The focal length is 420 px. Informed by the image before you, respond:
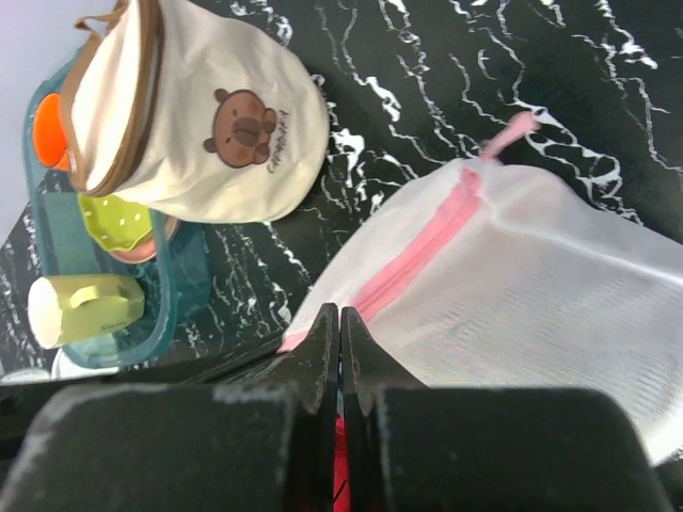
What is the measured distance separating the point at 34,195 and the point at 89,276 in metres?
0.15

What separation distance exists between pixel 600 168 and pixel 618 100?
4.7 cm

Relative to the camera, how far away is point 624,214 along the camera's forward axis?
29.3cm

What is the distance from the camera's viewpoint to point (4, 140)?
0.61 metres

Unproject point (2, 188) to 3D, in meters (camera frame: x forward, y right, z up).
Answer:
(0.677, -0.562, 0.119)

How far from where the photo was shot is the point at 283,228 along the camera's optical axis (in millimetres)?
447

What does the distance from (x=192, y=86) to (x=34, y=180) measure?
399 millimetres

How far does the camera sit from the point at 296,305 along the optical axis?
44.3cm

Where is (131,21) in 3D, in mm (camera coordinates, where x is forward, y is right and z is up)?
(294, -152, 170)

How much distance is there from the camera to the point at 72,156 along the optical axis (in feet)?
1.10

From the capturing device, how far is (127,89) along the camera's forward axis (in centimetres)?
28.3

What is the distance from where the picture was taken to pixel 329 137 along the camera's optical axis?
41.1 centimetres

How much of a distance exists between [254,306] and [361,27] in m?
0.31

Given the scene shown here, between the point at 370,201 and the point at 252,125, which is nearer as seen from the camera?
the point at 252,125

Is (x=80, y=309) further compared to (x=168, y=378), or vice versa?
(x=80, y=309)

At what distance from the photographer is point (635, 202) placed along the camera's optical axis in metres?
0.29

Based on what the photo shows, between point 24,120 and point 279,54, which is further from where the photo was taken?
point 24,120

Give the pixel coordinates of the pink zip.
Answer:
[422, 250]
